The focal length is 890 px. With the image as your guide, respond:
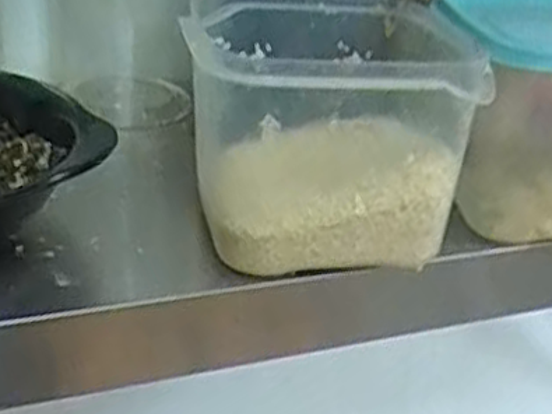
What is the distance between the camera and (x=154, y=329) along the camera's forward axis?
331mm

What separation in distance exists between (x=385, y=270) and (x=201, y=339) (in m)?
0.077

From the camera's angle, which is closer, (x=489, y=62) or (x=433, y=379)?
(x=489, y=62)

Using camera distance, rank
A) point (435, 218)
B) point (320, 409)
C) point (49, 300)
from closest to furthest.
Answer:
point (49, 300) < point (435, 218) < point (320, 409)

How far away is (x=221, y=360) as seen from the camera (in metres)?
0.350

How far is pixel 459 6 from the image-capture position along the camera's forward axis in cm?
40.4

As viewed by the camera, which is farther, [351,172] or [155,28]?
[155,28]

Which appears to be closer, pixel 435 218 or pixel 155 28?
pixel 435 218

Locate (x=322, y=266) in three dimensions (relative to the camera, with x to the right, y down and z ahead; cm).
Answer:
(1.8, 2.3, 34.7)

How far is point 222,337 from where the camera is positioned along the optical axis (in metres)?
0.343

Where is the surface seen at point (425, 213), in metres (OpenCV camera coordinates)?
(0.058, 0.003, 0.344)

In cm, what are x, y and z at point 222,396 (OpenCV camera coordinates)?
(-3.8, 13.6, 65.0)

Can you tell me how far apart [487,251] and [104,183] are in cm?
17.8

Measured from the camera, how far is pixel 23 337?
314 millimetres

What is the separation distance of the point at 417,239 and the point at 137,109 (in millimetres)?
200

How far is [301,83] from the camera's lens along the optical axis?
0.301m

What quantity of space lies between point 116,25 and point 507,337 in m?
0.460

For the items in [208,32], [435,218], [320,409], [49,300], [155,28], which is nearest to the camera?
[49,300]

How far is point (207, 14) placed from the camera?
392 mm

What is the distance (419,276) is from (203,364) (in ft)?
0.308

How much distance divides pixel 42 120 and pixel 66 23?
13.9cm

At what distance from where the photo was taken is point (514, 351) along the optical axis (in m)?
0.784

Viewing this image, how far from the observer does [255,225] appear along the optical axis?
332 millimetres
